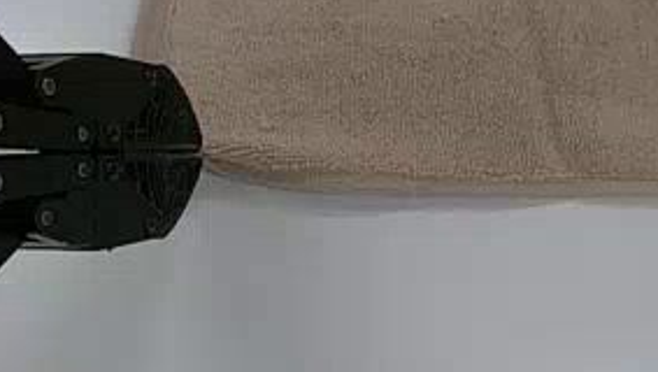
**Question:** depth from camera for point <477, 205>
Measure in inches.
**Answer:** 8.6

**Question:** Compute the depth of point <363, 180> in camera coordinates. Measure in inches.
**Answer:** 8.6

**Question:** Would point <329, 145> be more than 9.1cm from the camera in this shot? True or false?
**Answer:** True

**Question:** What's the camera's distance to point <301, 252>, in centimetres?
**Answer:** 20.8

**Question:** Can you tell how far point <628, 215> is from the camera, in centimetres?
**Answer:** 22.2

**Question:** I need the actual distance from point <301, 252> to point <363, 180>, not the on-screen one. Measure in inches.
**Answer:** 1.6

